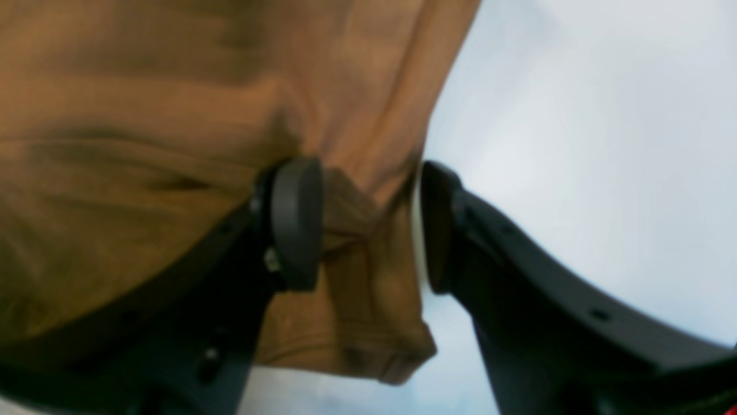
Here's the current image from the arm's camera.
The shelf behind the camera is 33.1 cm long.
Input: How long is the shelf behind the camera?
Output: The shelf behind the camera is 33.1 cm long.
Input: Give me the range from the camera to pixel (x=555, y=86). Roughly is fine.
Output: In camera coordinates, pixel (x=555, y=86) has a depth of 14 cm.
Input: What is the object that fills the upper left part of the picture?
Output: It is a piece of wrinkled brown fabric.
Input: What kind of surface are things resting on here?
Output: They are resting on a plain, smooth white surface.
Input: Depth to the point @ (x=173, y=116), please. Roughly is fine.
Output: In this image, the depth of the point @ (x=173, y=116) is roughly 11 cm.
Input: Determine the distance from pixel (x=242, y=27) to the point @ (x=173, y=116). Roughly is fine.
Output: The distance separating pixel (x=242, y=27) and the point @ (x=173, y=116) is roughly 4 cm.
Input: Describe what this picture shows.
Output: Two black gripper fingers reach in from the bottom of the picture around the edge of a crumpled brown cloth that lies on a white surface.
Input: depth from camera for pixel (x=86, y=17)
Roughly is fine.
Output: From where the picture was taken, pixel (x=86, y=17) is about 11 cm away.
